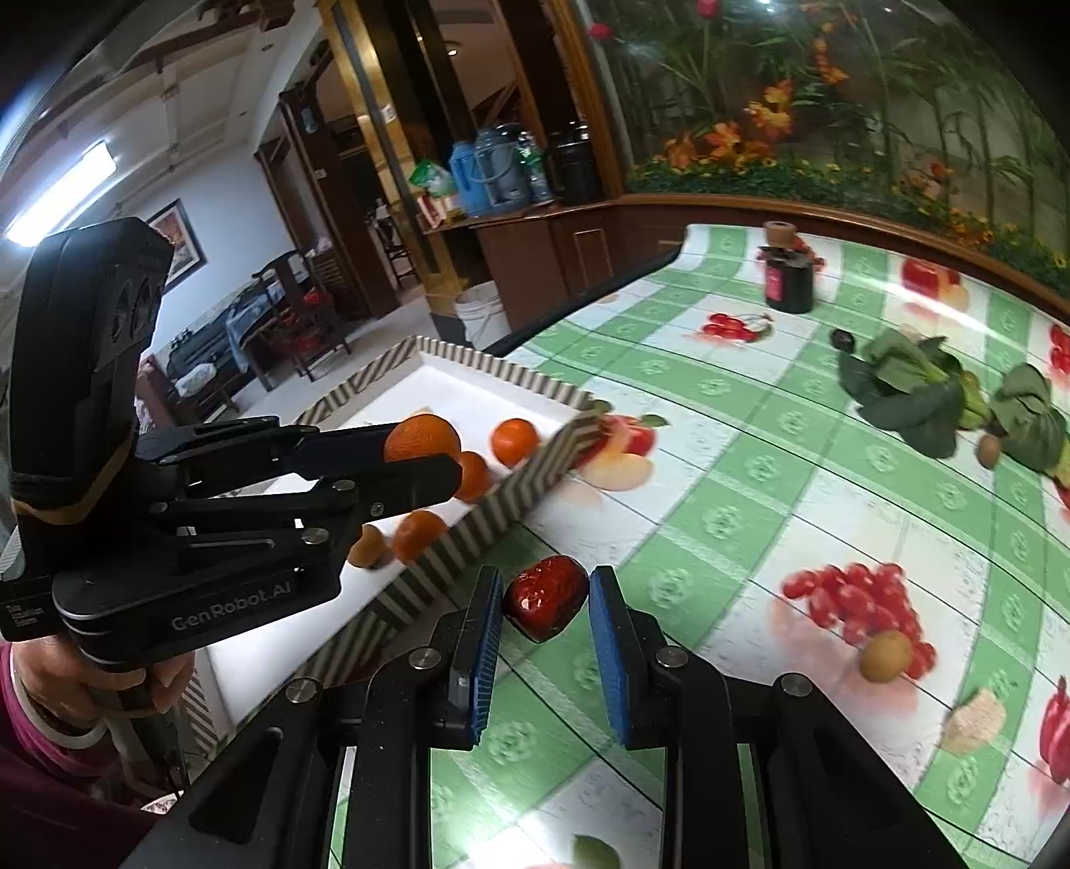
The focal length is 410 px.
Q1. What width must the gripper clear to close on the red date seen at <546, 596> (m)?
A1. roughly 0.026 m

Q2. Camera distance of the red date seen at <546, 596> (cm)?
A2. roughly 11.0 cm

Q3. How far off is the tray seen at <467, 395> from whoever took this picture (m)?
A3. roughly 0.341 m

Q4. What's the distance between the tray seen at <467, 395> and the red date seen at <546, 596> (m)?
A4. roughly 0.259 m

